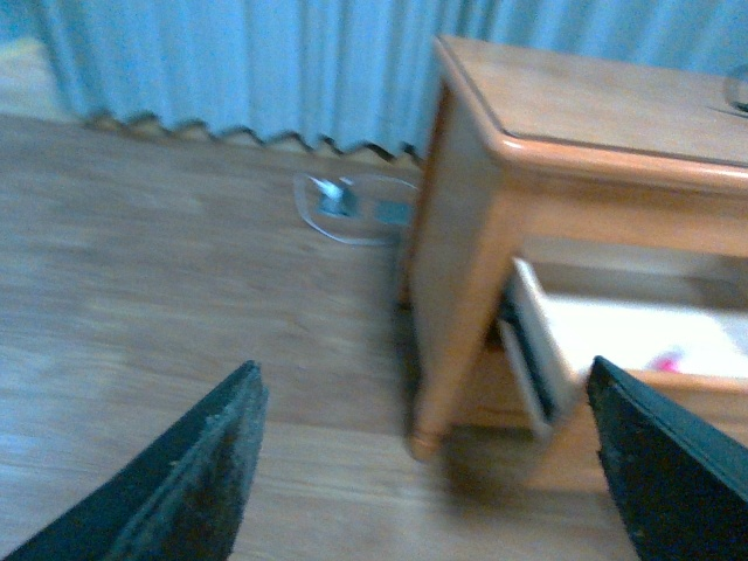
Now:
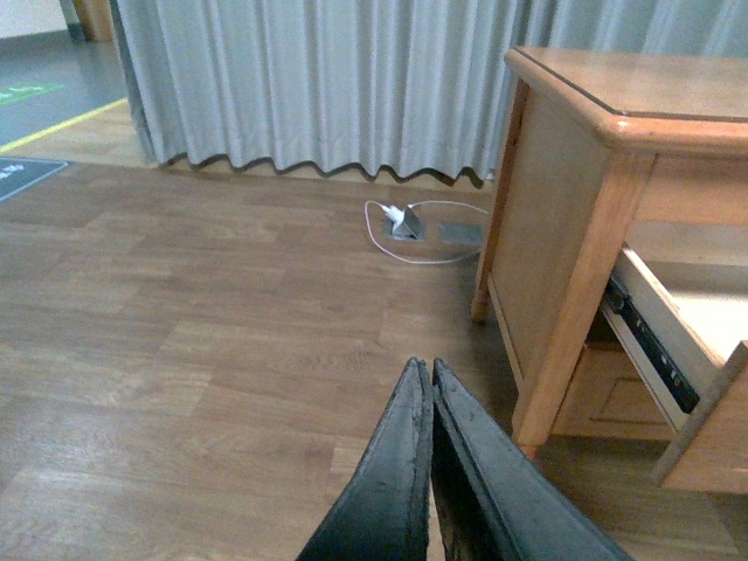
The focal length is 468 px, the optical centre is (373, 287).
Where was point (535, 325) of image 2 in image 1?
[441, 321]
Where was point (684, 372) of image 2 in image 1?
[549, 387]
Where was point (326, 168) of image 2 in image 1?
[263, 136]
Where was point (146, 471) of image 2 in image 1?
[46, 458]
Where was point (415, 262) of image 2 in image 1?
[346, 241]
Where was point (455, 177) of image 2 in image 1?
[394, 153]
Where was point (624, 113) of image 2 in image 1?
[513, 134]
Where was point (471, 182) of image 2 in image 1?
[411, 159]
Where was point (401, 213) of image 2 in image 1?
[336, 188]
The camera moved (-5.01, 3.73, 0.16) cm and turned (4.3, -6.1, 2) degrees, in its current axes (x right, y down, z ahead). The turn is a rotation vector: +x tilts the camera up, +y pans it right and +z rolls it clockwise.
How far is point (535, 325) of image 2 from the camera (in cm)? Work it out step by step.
In image 1: (441, 321)
Lens distortion: small
With the camera's turn undone = (441, 321) rotated by (-4.3, 6.1, -2) degrees = (495, 354)
Disparity in x = 495 - 535 = -40 px
Pixels from centre = 495 - 373 = 122 px
Depth = (focal length * move right - pixels from centre * move ahead) / disparity = (468 * (-5.01) - 122 * 0.16) / (-40) = (-2344.68 - 19.52) / (-40) = -2364.2 / (-40) = 59.1 cm
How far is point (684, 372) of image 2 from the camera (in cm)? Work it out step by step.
In image 1: (549, 387)
Lens distortion: small
With the camera's turn undone = (549, 387) rotated by (-4.3, 6.1, -2) degrees = (617, 423)
Disparity in x = 617 - 684 = -67 px
Pixels from centre = 617 - 373 = 244 px
Depth = (focal length * move right - pixels from centre * move ahead) / disparity = (468 * (-5.01) - 244 * 0.16) / (-67) = (-2344.68 - 39.04) / (-67) = -2383.72 / (-67) = 35.6 cm
